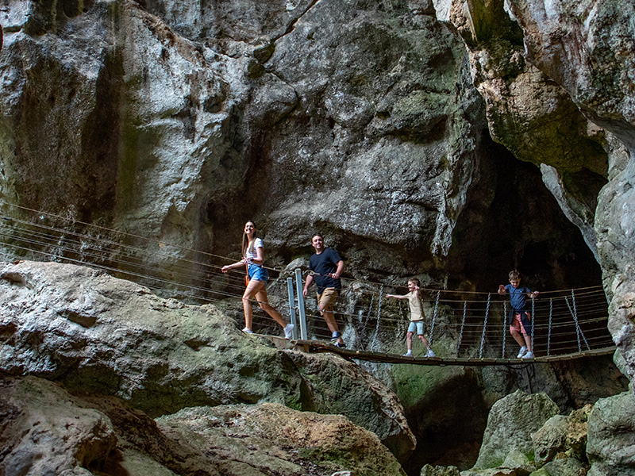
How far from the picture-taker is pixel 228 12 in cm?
1006

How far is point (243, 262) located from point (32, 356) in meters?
2.35

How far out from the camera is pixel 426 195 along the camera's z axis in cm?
907

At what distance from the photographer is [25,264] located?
554cm

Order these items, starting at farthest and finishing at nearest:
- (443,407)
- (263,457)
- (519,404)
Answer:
(443,407) → (519,404) → (263,457)

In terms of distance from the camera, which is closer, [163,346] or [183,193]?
[163,346]

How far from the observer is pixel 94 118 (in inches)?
343

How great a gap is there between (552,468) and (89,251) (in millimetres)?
5515

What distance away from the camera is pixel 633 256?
4.94 m

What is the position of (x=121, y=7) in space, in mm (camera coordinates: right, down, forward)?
(-2331, -2750, 8992)

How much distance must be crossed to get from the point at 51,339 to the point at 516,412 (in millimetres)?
5020

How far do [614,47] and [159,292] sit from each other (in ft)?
18.7

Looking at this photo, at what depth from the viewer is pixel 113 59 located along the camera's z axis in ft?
29.1

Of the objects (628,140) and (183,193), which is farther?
(183,193)

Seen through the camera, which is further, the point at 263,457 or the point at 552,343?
the point at 552,343

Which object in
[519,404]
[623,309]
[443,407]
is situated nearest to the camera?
[623,309]

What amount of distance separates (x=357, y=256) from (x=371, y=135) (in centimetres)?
155

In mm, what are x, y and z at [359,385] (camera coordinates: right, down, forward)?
(331, 1146, 5822)

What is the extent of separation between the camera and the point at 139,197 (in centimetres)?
899

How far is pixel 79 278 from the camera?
17.9 feet

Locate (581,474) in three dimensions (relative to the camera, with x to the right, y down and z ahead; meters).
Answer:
(2.31, 2.07, 6.49)

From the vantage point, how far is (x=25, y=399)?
107 inches

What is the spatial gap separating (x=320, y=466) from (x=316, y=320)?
589 cm
